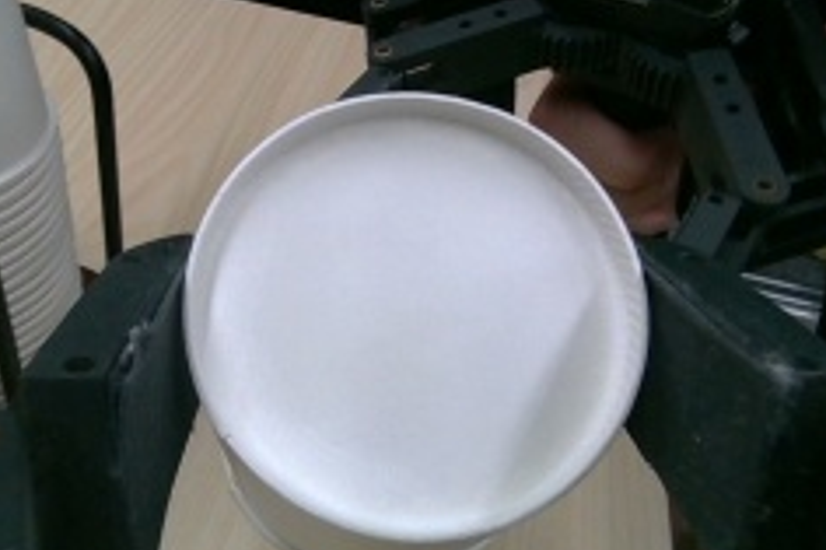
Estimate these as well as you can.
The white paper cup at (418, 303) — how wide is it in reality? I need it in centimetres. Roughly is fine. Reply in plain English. About 5 centimeters across.
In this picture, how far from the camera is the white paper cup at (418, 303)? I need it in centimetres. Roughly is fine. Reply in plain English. 9 centimeters or so.
